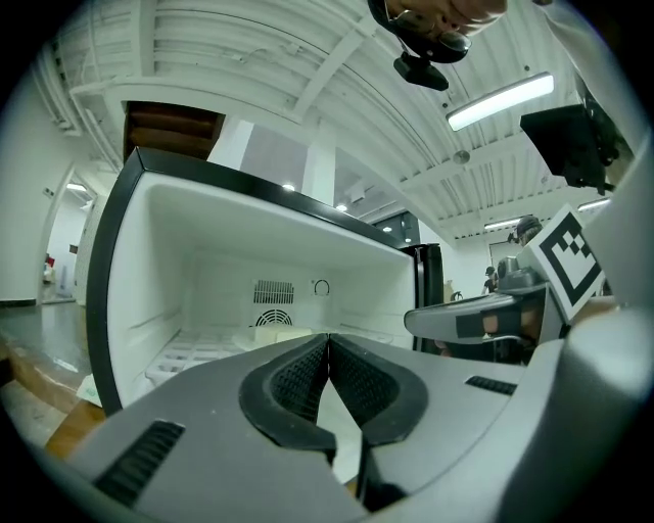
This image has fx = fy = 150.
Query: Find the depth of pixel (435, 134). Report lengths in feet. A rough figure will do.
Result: 6 ft
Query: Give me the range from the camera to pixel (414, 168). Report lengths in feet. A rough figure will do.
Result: 9 ft
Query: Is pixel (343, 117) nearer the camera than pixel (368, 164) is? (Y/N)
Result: Y
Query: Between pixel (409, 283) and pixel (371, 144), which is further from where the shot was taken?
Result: pixel (371, 144)
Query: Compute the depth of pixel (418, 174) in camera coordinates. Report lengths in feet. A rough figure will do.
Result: 9 ft
